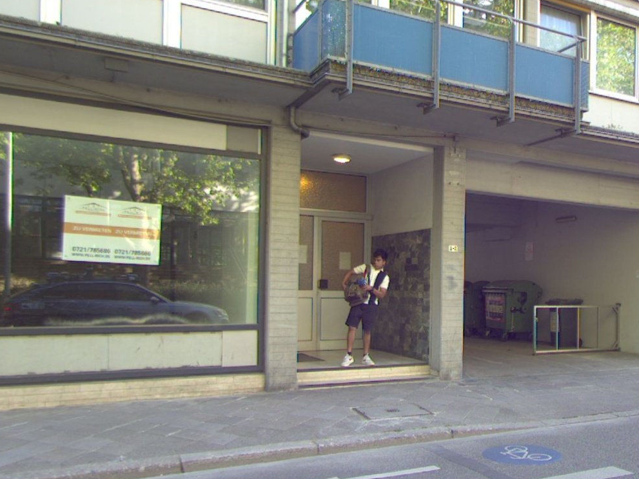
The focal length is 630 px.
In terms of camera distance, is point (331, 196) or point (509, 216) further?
point (509, 216)

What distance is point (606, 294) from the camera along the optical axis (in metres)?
12.9

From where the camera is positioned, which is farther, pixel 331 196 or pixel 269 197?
pixel 331 196

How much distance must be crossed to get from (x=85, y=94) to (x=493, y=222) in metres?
11.2

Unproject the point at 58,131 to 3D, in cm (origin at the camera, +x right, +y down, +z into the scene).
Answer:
(-285, -115, 787)

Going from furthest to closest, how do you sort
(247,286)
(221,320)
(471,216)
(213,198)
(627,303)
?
1. (471,216)
2. (627,303)
3. (213,198)
4. (221,320)
5. (247,286)

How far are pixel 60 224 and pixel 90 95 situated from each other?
4.83ft

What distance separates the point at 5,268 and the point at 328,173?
39.7 ft

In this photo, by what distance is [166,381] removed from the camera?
8025mm

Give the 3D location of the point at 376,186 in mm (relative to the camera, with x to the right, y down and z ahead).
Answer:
(1029, -906, 11352)

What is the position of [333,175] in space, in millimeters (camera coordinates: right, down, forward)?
(267, -1082, 11527)

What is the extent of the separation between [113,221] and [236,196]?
76.3 inches

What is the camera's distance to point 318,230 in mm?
11312

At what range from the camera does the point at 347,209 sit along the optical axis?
11.5m

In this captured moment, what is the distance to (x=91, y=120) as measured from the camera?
793 cm

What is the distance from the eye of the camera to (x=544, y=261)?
14.9 m

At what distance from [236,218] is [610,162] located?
6407 millimetres

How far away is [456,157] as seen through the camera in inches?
371

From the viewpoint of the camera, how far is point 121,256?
26.3 ft

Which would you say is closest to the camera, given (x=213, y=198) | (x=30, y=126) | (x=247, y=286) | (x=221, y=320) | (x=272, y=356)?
(x=30, y=126)

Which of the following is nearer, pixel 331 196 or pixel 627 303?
pixel 331 196

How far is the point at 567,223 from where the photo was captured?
14.2 metres

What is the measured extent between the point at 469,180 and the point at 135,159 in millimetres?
4914
